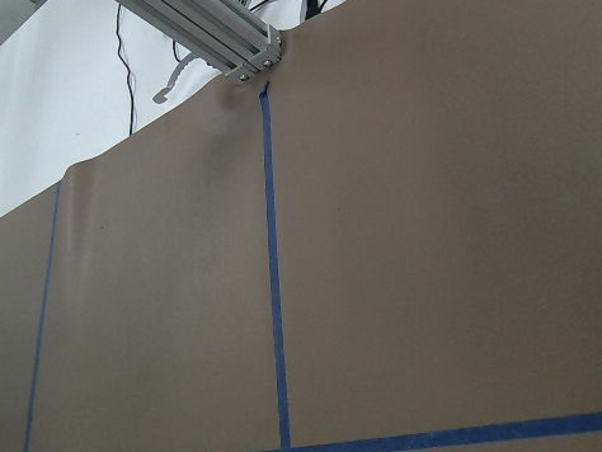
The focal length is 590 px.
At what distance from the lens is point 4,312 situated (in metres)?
0.825

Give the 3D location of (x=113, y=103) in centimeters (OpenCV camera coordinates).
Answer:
(-33.3, -21.8, 102.5)

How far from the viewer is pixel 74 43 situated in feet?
3.981

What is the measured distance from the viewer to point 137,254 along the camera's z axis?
66.0 cm

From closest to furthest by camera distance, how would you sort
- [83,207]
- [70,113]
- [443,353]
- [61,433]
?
[443,353], [61,433], [83,207], [70,113]

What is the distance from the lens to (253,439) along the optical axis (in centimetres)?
48.1

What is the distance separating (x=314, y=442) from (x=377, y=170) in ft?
0.711

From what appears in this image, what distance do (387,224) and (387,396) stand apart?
0.422 feet

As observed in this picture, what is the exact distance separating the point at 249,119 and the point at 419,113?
20.0 cm

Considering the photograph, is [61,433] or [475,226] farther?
[61,433]

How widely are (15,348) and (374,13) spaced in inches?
24.53

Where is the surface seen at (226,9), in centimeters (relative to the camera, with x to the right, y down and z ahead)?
(-6.8, -19.9, 53.3)

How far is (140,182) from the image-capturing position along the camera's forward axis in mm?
699

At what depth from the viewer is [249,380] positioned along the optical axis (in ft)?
1.648

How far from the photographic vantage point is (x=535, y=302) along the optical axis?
0.374m

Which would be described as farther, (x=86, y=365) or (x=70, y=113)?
(x=70, y=113)

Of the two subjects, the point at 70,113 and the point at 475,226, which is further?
the point at 70,113

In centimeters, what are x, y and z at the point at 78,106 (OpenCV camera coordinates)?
(-43.1, -23.2, 111.4)

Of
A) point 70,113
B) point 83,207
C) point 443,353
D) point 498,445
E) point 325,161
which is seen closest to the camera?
point 498,445

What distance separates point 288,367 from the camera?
0.480 metres

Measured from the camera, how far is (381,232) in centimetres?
46.1

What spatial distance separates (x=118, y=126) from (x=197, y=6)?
520mm

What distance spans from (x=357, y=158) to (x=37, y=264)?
52.9cm
